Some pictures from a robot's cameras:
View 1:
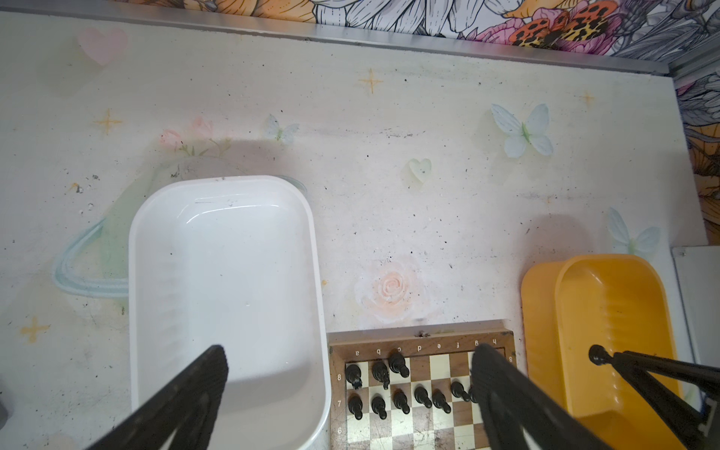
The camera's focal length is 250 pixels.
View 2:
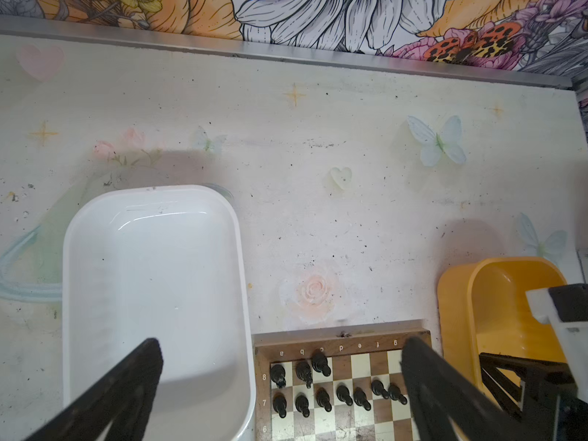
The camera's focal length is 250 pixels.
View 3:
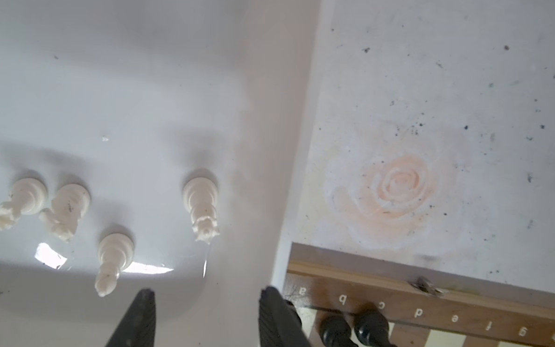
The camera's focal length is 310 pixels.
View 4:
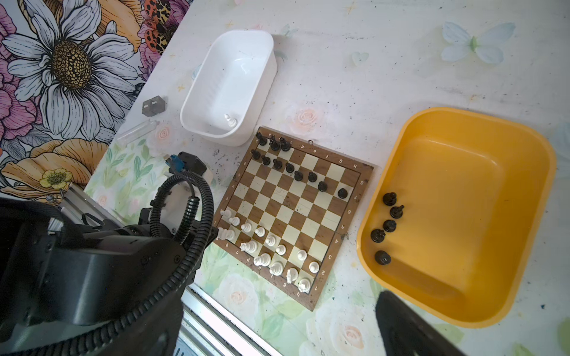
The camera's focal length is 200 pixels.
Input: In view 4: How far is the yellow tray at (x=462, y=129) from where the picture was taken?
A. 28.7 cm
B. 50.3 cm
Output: A. 28.7 cm
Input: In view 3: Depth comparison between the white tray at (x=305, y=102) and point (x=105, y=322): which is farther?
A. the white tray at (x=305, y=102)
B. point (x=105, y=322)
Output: B. point (x=105, y=322)
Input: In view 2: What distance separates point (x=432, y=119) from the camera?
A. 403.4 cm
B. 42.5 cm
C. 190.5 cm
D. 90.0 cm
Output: B. 42.5 cm
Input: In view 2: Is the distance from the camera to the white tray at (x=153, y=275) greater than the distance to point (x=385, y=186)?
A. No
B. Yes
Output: A. No
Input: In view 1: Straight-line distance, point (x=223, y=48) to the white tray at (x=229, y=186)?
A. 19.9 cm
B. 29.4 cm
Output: A. 19.9 cm
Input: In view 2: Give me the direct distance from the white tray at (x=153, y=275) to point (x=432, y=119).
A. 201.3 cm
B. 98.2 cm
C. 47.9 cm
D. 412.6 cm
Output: C. 47.9 cm
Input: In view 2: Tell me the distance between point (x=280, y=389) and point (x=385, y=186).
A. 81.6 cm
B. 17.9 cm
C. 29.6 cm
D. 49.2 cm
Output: C. 29.6 cm
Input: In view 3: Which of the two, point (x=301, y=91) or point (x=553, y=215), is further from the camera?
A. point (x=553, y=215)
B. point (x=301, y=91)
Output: A. point (x=553, y=215)
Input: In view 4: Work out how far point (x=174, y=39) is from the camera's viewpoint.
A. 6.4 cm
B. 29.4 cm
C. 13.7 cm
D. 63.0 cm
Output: D. 63.0 cm
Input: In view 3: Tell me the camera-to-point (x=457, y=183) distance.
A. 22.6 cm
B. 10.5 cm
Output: A. 22.6 cm
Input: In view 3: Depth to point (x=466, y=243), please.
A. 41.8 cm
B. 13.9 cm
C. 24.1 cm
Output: C. 24.1 cm
